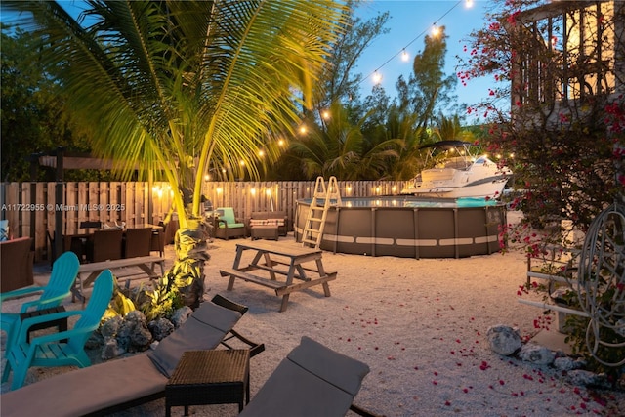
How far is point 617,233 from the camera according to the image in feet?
12.3

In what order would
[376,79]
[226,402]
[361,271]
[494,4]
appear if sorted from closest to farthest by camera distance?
[226,402] → [494,4] → [361,271] → [376,79]

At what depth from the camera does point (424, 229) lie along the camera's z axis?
1034cm

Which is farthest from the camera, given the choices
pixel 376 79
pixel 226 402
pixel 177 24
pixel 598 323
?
pixel 376 79

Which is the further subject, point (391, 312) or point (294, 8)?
point (391, 312)

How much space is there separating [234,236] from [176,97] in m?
9.37

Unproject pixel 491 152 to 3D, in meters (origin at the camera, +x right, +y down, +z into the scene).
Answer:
(1.95, -0.61, 4.44)

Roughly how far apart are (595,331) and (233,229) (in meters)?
11.6

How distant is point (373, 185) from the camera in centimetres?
2069

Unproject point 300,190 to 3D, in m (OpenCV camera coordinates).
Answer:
(-0.50, -0.73, 16.84)

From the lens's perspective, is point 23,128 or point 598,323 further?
point 23,128

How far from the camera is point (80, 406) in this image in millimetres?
2768

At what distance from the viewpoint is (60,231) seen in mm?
9289

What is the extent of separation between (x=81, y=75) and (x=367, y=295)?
17.4 ft

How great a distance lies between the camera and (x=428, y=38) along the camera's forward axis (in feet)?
104

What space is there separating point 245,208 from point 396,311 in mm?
9977

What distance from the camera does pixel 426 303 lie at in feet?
21.7

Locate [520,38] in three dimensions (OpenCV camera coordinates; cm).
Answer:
(221, -181, 434)

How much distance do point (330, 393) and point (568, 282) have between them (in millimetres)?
2684

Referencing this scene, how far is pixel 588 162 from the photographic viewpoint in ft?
12.3

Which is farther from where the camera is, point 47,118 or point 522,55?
point 47,118

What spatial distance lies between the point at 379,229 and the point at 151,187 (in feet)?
22.6

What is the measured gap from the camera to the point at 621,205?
141 inches
